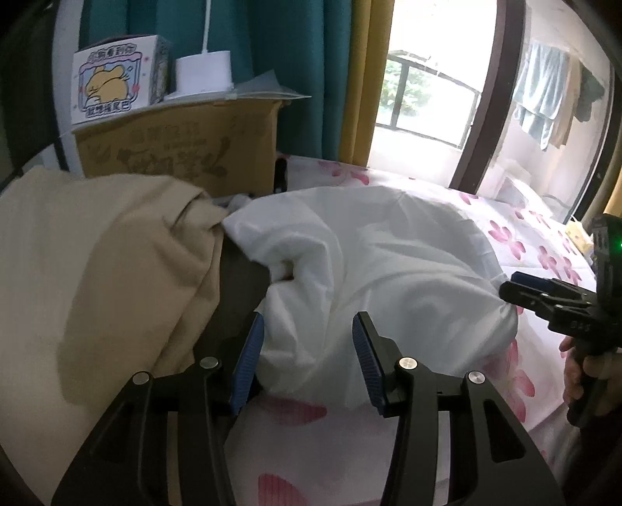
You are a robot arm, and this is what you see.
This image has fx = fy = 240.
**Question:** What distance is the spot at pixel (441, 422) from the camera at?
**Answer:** 5.2 inches.

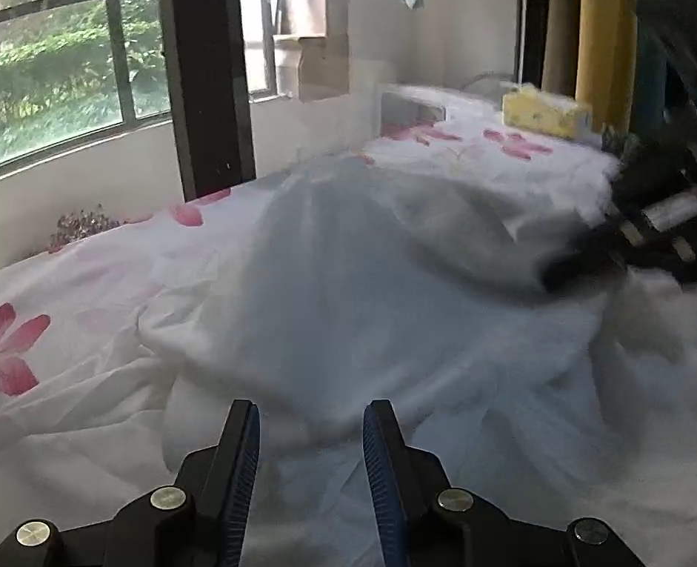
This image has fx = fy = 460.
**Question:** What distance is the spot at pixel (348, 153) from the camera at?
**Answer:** 20.3 inches.

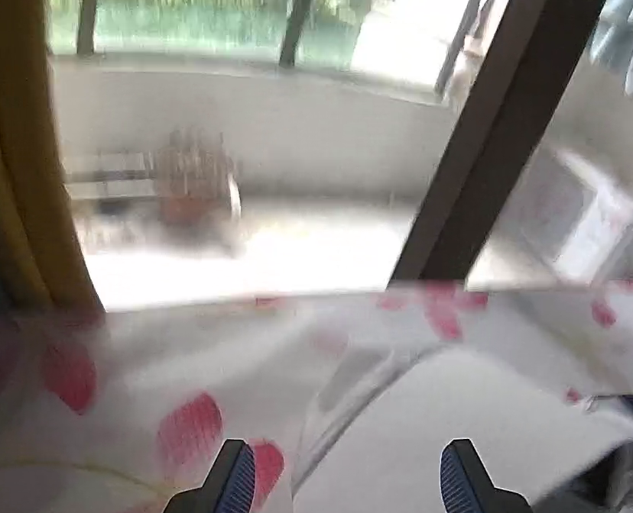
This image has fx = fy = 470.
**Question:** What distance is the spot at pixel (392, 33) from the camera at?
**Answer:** 70.9 inches.

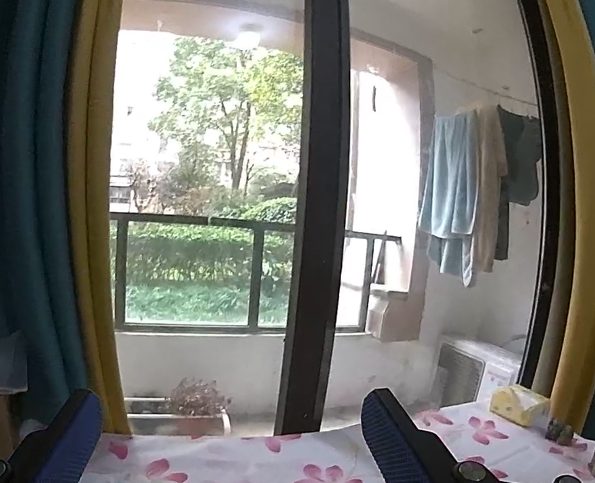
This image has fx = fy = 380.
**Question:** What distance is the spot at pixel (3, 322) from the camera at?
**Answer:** 16.7 inches.

